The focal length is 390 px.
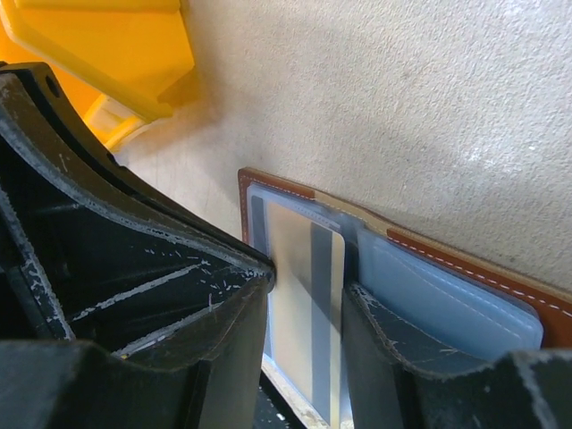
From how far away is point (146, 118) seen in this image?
19.3 cm

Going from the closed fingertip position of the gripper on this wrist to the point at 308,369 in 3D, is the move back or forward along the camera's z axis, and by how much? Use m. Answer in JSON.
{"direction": "forward", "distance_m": 0.027}

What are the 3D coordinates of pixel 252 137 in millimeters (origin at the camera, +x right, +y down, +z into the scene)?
(-15, -36, 181)

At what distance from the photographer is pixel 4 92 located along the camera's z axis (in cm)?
10.6

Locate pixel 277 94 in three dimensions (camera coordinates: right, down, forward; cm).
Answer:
(-0.3, -4.8, 15.6)

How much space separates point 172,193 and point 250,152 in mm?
134

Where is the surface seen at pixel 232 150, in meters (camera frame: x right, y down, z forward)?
(-0.027, -0.033, 0.201)

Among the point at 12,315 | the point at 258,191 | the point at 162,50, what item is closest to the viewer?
the point at 12,315

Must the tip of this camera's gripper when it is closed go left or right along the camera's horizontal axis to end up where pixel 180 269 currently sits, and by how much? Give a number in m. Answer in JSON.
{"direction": "left", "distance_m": 0.047}

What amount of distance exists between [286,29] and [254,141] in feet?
0.177

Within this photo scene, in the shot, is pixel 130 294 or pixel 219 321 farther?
pixel 130 294

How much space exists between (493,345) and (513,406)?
0.076 m

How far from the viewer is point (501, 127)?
0.289ft

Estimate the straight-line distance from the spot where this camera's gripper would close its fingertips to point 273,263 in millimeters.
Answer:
31

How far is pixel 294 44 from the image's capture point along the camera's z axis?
0.457 ft

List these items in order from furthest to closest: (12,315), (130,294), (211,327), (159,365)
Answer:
(130,294)
(12,315)
(211,327)
(159,365)

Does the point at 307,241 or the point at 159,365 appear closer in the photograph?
the point at 159,365

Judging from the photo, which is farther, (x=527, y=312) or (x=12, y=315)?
(x=12, y=315)

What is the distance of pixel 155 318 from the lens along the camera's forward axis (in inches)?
6.27

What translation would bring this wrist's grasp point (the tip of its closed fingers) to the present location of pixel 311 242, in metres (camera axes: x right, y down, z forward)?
(0.004, -0.017, 0.001)

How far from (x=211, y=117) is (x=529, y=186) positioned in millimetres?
163

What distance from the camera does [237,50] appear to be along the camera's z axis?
17.2 centimetres

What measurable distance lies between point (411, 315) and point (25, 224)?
0.119 metres

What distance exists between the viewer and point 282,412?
0.797 feet

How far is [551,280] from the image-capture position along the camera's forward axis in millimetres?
88

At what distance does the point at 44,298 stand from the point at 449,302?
0.125 meters

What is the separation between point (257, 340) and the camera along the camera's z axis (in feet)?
0.376
